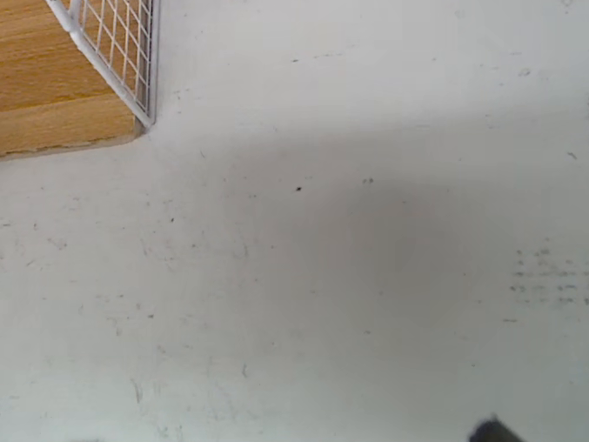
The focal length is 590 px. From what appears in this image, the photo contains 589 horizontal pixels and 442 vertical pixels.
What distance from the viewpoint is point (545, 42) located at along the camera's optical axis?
25.6 centimetres

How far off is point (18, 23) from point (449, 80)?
0.215 m

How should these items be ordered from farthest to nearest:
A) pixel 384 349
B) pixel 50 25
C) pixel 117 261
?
pixel 50 25 → pixel 117 261 → pixel 384 349

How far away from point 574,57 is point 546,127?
0.103 ft

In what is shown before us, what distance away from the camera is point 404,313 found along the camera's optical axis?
0.771 feet

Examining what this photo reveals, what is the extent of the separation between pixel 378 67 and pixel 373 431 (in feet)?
0.445

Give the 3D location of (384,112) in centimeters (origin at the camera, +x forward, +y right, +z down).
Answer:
(25.7, 3.6, -4.4)

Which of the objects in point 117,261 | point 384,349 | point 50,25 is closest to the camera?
point 384,349

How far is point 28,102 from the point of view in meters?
0.267

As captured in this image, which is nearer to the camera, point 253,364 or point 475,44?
point 253,364

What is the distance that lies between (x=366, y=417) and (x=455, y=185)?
87mm

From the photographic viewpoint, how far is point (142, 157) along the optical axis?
0.266 m

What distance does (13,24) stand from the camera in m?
0.283

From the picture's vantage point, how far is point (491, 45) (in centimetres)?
25.9

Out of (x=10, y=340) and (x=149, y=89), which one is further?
(x=149, y=89)

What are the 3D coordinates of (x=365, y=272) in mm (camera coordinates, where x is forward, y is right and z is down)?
(240, 25, 17)

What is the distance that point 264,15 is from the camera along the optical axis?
10.98 inches

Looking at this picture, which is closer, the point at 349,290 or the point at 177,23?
the point at 349,290

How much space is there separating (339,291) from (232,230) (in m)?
0.049

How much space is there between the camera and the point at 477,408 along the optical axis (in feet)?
0.736

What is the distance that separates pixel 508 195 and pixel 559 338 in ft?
0.158

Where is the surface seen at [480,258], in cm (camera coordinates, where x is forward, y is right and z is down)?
(23.7, 6.5, 1.0)

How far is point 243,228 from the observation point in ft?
0.825
